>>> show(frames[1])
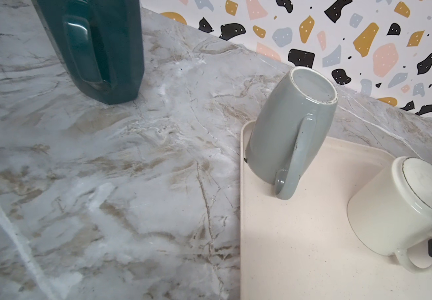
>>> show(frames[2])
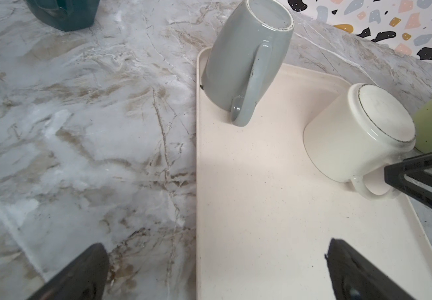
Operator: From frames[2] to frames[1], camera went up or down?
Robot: up
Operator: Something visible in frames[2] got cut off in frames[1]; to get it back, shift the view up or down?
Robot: down
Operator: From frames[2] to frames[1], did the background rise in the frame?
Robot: no
